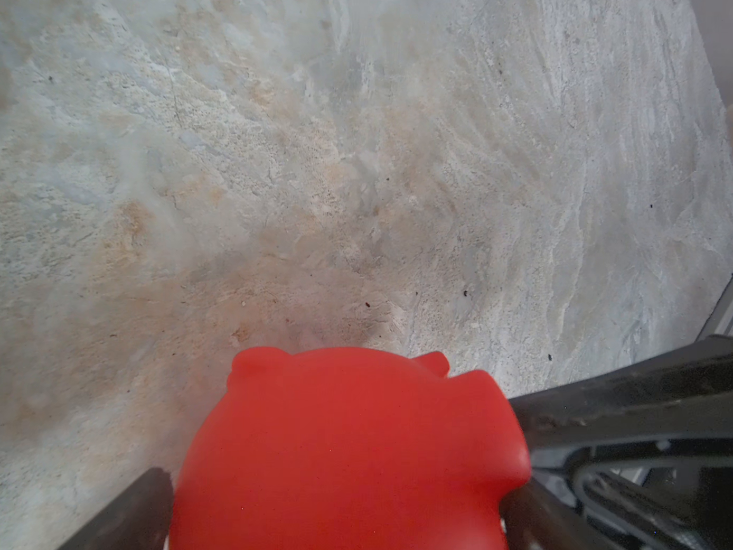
point <2, 279> observed depth: 111 mm
spatial distance point <105, 407> to point <2, 279>: 54 mm
distance camera to point <105, 407>: 125 mm
point-to-point distance point <569, 465>–point <622, 83>: 333 mm
deeper object, point <461, 531> vs point <622, 83>: point <622, 83>
d(point <160, 445>, point <461, 531>): 116 mm
camera proximity point <160, 445> vs point <569, 465>: point <569, 465>
